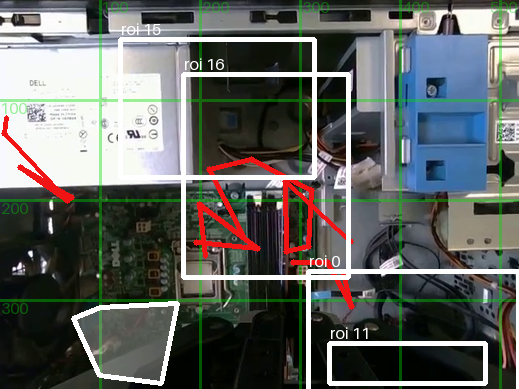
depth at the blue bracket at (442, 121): 0.173 m
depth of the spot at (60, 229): 0.272 m
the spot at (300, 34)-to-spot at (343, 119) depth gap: 0.037 m
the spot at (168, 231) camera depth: 0.325 m
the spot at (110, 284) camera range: 0.327 m
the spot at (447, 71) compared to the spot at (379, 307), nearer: The spot at (447, 71)
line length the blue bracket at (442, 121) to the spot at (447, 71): 0.026 m
